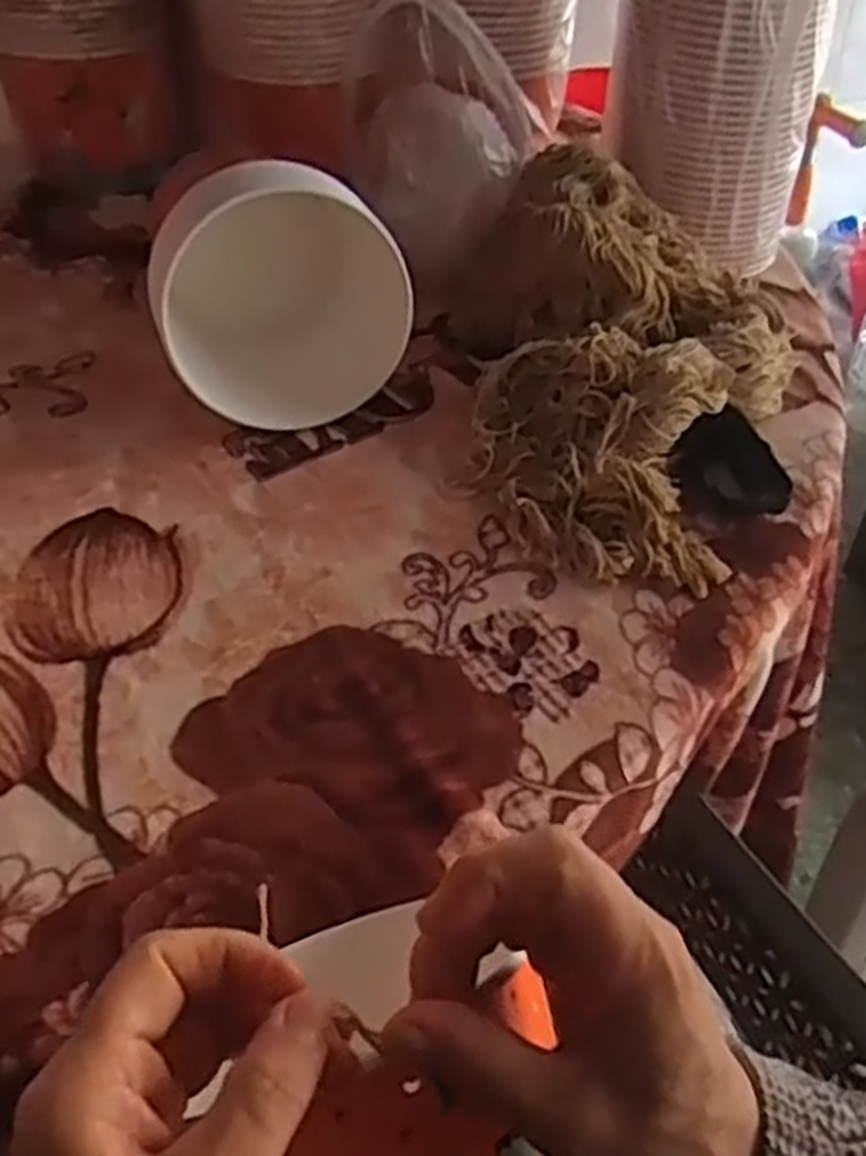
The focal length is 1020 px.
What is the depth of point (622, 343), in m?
0.685
